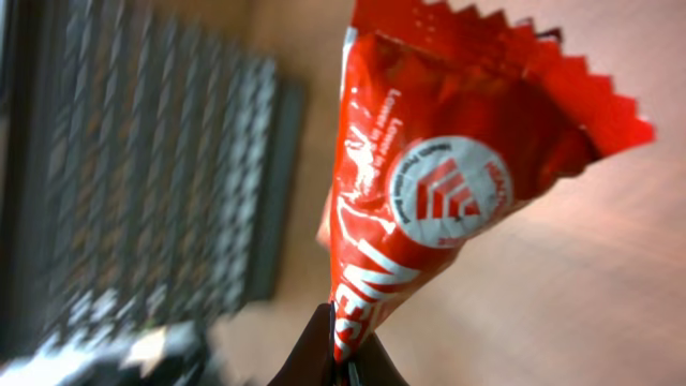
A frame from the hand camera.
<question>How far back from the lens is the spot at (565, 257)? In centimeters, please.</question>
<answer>17.5</answer>
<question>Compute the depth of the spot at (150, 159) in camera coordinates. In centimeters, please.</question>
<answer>34.8</answer>
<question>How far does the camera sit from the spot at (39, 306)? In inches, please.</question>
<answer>12.2</answer>
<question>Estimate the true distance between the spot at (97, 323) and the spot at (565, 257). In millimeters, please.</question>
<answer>407</answer>
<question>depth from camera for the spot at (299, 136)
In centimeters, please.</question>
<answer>45.3</answer>
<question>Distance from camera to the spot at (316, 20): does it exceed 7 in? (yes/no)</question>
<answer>Yes</answer>
